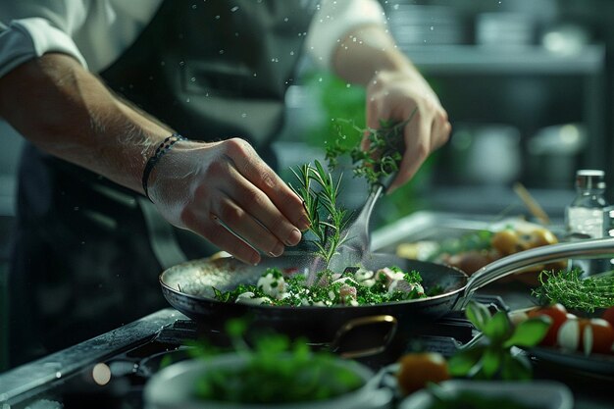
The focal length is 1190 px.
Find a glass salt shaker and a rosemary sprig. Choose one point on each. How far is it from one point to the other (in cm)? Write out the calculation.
Glass salt shaker: pixel (588, 216), depth ≈ 130.3 cm
Rosemary sprig: pixel (322, 208), depth ≈ 111.6 cm
Difference across the image ≈ 29.3 cm
Depth difference = 130.3 - 111.6 = 18.7 cm
Distance = √(difference across the image² + depth difference²) = √(29.3² + 18.7²) = 34.8 cm
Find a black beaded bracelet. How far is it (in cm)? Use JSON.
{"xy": [157, 157], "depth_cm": 111.9}
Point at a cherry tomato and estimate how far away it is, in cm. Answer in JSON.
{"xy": [421, 371], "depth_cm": 85.0}
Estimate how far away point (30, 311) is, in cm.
141.7
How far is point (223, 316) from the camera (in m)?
0.984
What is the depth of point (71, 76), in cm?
123.3
